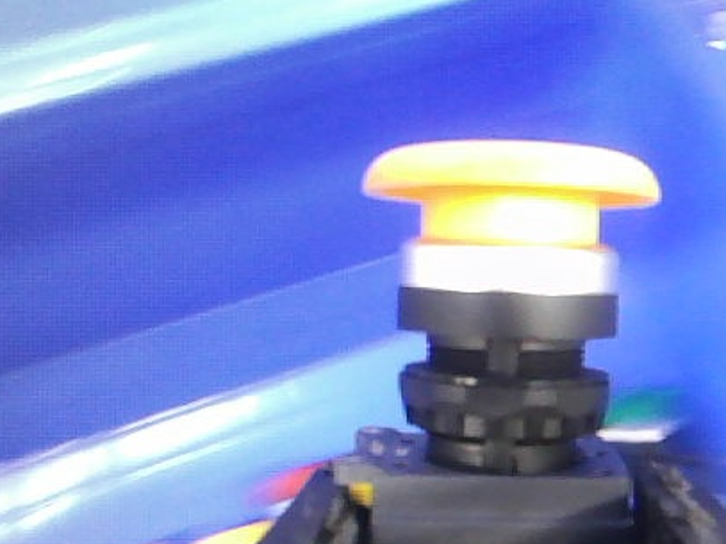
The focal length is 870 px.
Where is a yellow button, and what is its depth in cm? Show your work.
Position in the image: (491, 189)
Endpoints: (364, 189), (658, 195)
Apparent span = sqrt((658 - 364)**2 + (195 - 189)**2) = 294 px
Actual span ~ 3.5 cm
Depth = focal length * actual span / apparent span = 870 * 3.5 / 294 = 10.4 cm
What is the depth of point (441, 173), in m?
0.095
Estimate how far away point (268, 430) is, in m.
0.402
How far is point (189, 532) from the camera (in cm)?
37.9
